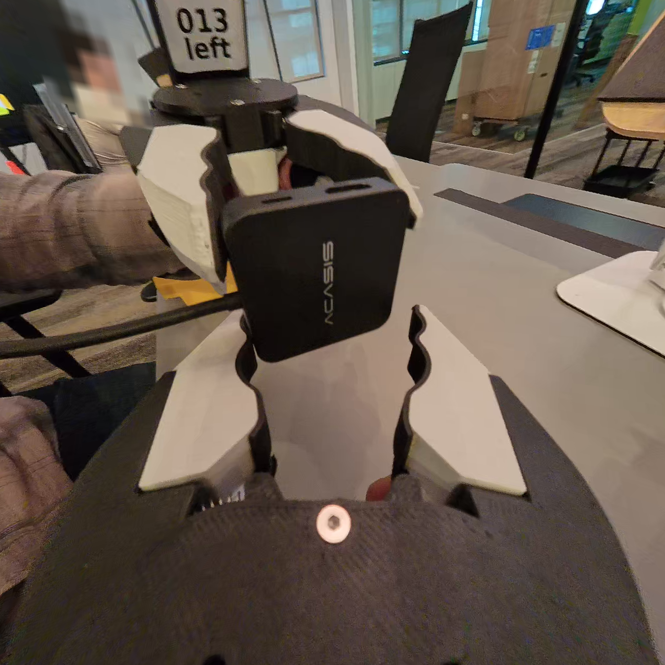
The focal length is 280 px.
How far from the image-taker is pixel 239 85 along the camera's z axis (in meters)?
0.154

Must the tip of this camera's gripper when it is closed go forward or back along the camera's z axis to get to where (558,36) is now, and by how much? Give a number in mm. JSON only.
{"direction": "forward", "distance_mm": 2401}

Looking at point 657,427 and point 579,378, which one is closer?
point 657,427

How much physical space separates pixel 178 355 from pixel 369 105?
5.555 metres

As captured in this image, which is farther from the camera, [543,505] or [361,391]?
[361,391]

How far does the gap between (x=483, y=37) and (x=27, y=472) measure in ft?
22.218

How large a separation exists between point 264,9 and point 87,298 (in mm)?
4414

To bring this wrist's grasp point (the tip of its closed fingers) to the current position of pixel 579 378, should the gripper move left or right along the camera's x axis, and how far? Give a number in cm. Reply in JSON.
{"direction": "right", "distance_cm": 21.9}

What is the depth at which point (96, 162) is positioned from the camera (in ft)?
4.440

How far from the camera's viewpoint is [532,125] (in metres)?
3.083

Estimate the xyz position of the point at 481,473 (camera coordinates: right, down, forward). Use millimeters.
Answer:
(33, 31, 62)

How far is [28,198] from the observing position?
0.239 meters

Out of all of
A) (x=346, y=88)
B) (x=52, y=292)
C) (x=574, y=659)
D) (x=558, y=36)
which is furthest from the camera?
(x=346, y=88)

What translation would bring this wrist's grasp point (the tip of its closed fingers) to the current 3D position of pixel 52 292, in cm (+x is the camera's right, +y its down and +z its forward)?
(-36.1, -3.7, 20.6)

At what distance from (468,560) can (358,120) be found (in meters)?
0.164

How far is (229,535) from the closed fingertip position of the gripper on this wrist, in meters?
0.117

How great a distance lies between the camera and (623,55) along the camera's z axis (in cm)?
262.6

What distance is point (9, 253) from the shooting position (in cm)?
24.4

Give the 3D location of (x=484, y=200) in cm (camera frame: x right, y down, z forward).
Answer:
(29.3, -25.4, 53.9)

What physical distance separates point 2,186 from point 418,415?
0.382 meters

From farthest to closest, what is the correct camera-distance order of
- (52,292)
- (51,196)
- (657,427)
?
(52,292) > (51,196) > (657,427)

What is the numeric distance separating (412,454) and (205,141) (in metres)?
0.135

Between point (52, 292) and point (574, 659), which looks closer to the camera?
point (574, 659)

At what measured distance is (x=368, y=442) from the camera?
23.4cm

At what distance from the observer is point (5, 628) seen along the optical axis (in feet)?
0.554

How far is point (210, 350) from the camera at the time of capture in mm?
98

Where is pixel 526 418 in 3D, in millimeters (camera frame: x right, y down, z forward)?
(52, 23, 75)
